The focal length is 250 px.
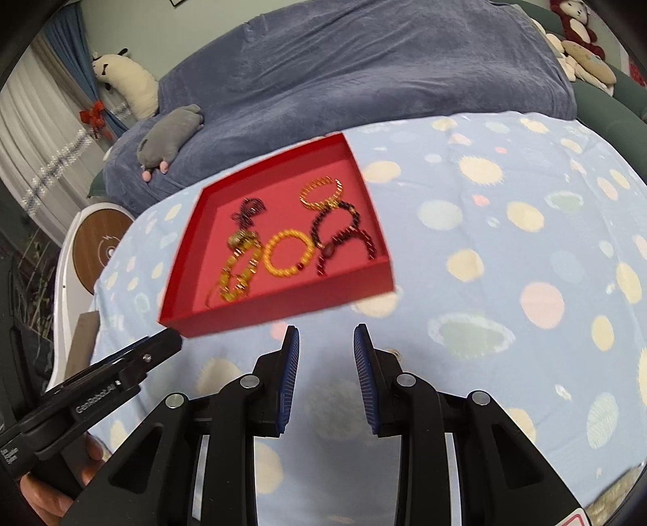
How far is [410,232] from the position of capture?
0.799ft

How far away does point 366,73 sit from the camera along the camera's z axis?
761mm

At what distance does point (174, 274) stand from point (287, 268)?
14.2cm

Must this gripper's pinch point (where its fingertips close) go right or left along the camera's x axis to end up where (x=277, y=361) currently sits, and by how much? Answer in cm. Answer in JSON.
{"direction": "left", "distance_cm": 2.0}

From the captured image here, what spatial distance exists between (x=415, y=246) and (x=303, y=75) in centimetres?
111.3

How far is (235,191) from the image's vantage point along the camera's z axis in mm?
375

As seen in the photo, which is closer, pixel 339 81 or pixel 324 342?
pixel 324 342

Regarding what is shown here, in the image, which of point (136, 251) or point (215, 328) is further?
point (136, 251)

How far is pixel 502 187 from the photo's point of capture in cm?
23.5

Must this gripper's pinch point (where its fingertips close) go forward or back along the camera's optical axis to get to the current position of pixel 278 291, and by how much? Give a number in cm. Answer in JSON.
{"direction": "forward", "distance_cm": 6.3}

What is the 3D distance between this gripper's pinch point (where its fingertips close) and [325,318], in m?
0.092

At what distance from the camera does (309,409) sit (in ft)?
0.585

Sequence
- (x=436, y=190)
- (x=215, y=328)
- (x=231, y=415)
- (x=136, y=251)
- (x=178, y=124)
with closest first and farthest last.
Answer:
(x=231, y=415), (x=215, y=328), (x=436, y=190), (x=136, y=251), (x=178, y=124)

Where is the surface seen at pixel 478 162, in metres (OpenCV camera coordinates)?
(0.208, -0.148, 0.269)

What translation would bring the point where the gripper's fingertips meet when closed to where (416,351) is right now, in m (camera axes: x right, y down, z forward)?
(0.070, 0.024, 0.049)

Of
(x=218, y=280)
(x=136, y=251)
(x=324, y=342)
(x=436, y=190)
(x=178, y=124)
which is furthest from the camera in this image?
(x=178, y=124)

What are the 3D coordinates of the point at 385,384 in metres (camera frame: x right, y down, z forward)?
(0.021, 0.039, 0.080)

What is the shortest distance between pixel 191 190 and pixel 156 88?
1.471 metres

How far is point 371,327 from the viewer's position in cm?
20.2

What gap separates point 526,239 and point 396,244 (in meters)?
0.142

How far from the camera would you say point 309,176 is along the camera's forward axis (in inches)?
14.08

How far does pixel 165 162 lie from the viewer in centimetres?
89.9

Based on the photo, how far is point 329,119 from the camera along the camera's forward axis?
29.11 inches

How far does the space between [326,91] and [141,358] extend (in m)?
0.954

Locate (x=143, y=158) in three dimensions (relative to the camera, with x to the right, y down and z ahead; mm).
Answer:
(-867, -541, 874)

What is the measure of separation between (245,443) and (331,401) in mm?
138

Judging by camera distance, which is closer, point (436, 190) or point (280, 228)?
point (436, 190)
